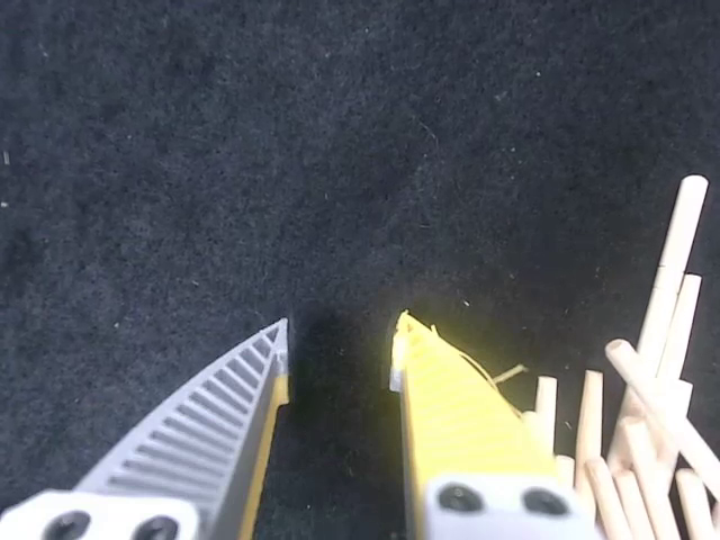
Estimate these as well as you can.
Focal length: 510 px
Point (682, 198) is further than point (537, 471) by how much?
Around 56 mm, I think.
Camera distance of point (617, 150)?
Close to 139 mm.
Estimate depth: point (611, 97).
Close to 139 mm.
Find the depth of point (55, 108).
That's 133 mm.
Please give distance of point (90, 361) from point (576, 245).
About 135 mm apart.
From where this photo was taken, how far away is point (90, 361)?
Point (90, 361) sits about 136 mm away.
Need depth of point (576, 245) from the camera.
Estimated at 140 mm.
How far off is point (617, 150) from point (537, 471)?
I get 96 mm.
